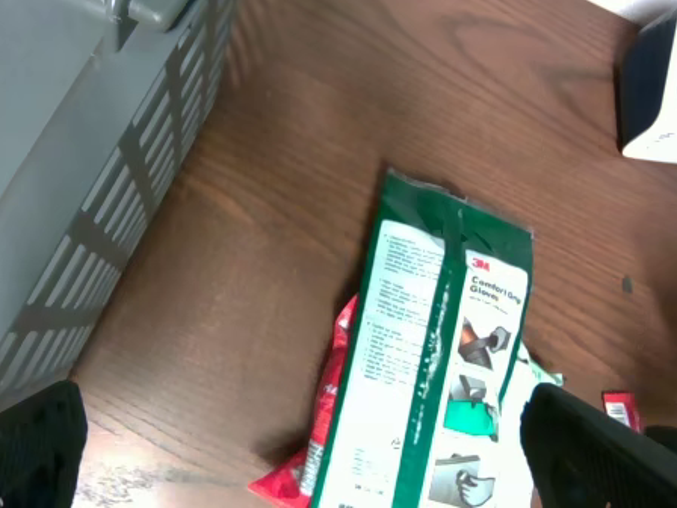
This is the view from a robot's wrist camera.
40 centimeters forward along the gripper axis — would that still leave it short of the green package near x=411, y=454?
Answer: Nope.
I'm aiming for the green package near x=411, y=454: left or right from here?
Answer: Right.
